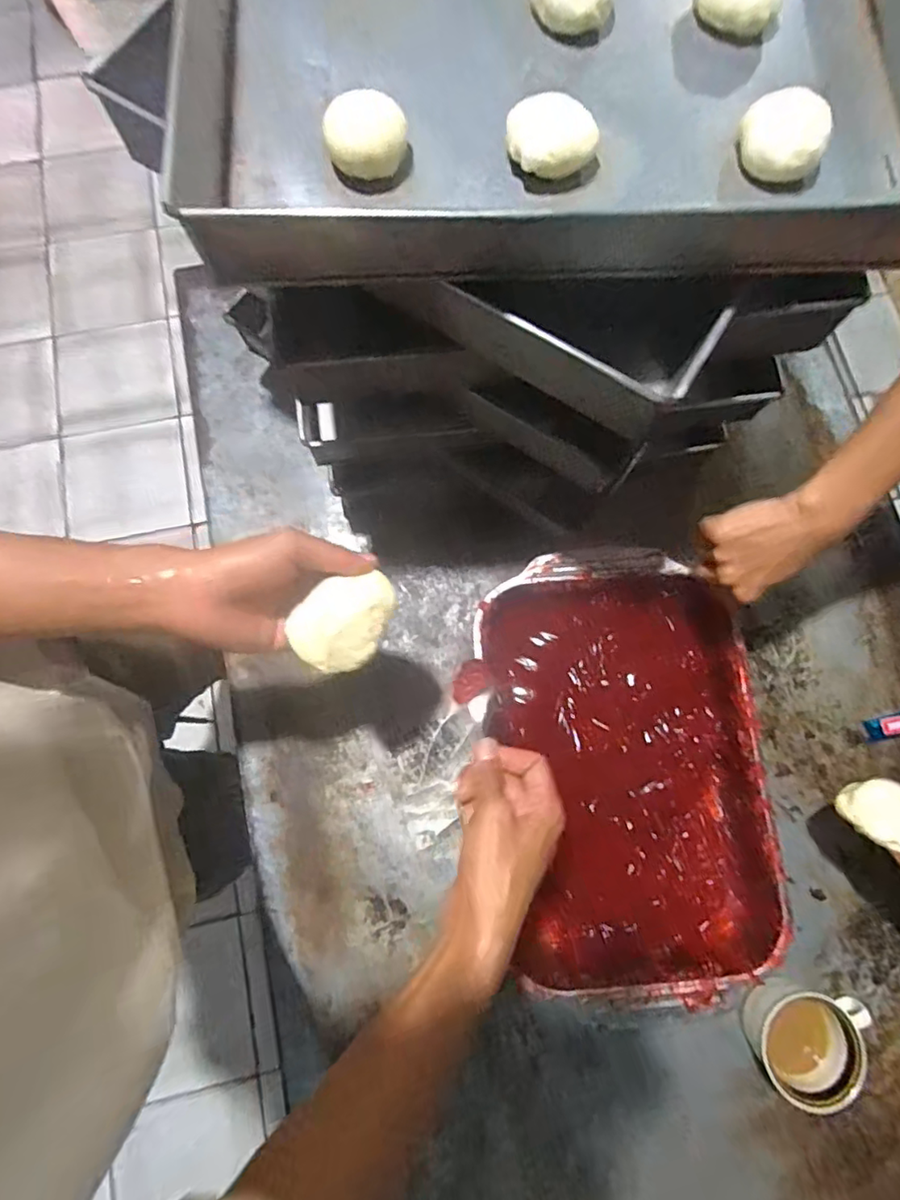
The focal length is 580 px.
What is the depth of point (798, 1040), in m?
0.521
